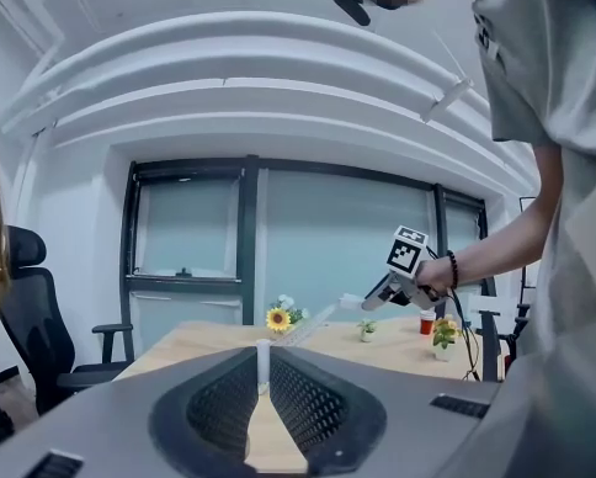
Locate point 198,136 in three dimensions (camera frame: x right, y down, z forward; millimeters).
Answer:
(-561, -626, 932)

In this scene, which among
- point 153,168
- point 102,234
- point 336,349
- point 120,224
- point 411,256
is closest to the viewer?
point 411,256

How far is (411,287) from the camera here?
33.4 centimetres

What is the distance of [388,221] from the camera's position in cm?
149.2

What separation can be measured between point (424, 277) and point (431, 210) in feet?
5.495

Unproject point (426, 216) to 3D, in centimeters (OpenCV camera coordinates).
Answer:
(119.1, -22.2, 159.7)

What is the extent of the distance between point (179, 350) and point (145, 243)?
3.264 ft

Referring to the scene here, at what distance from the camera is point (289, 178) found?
1357 mm

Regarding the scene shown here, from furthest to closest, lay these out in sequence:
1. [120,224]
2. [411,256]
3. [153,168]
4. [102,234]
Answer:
[153,168], [120,224], [102,234], [411,256]

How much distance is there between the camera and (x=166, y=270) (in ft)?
3.649

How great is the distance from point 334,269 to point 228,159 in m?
1.101

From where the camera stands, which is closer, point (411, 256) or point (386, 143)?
point (411, 256)

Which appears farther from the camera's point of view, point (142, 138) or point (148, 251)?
point (148, 251)

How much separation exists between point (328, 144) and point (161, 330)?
173.3 centimetres

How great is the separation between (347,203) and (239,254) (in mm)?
890

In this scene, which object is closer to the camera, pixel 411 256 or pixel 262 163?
pixel 411 256

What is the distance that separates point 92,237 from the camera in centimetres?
69.0

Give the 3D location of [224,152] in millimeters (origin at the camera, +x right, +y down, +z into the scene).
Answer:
(-479, -603, 1145)

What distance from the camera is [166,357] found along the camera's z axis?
1.434ft

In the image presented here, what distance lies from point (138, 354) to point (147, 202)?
47.51 inches

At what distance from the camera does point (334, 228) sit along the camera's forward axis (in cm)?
138.7

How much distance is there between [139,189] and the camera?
1073 mm

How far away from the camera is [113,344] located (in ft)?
2.544
